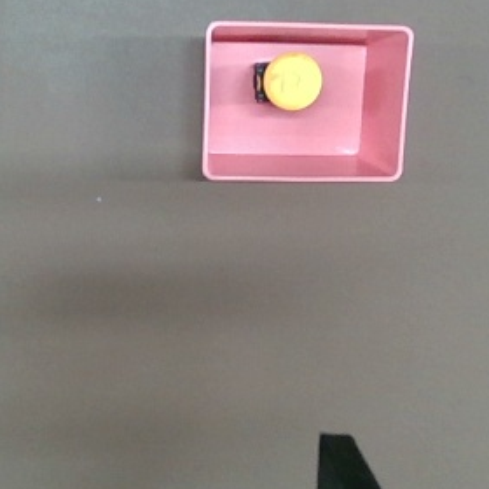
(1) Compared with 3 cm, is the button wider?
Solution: yes
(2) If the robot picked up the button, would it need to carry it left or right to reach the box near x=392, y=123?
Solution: right
